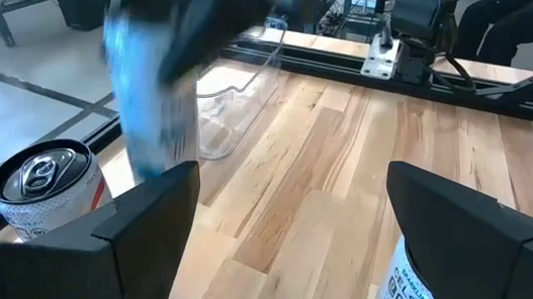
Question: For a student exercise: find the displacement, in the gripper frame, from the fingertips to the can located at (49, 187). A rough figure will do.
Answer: Left by 14 cm, down by 5 cm and forward by 7 cm.

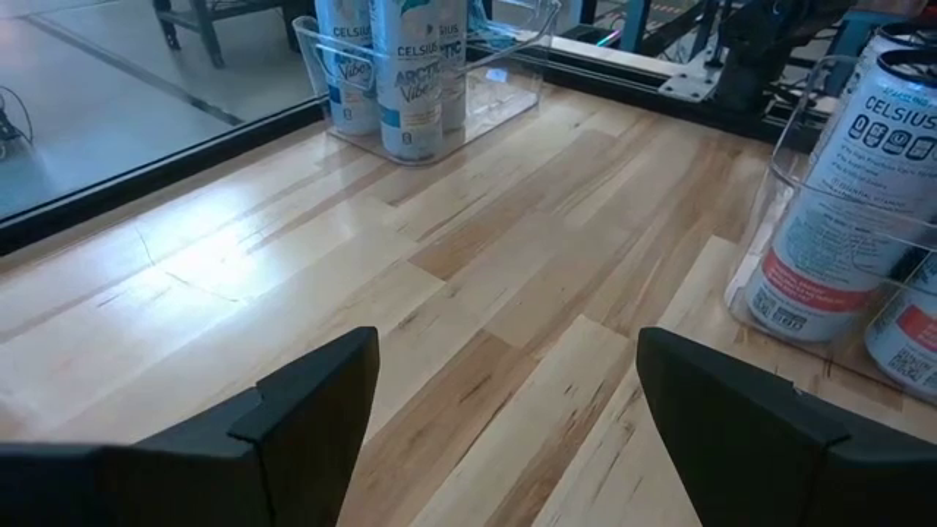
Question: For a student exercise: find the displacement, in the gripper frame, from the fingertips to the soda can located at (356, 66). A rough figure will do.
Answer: Left by 12 cm, up by 8 cm and forward by 38 cm.

